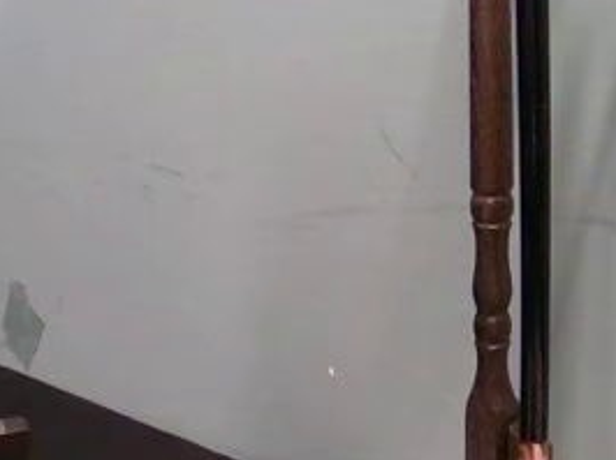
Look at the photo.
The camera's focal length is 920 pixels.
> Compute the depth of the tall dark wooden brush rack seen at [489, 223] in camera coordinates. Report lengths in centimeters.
28.9 centimeters
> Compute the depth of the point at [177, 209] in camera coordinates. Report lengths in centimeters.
55.3 centimeters
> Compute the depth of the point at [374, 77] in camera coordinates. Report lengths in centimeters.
43.9 centimeters
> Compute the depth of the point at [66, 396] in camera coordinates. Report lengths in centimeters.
67.6 centimeters
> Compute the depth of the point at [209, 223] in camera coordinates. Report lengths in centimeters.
53.6 centimeters
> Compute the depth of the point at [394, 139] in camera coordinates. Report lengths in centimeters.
43.8 centimeters
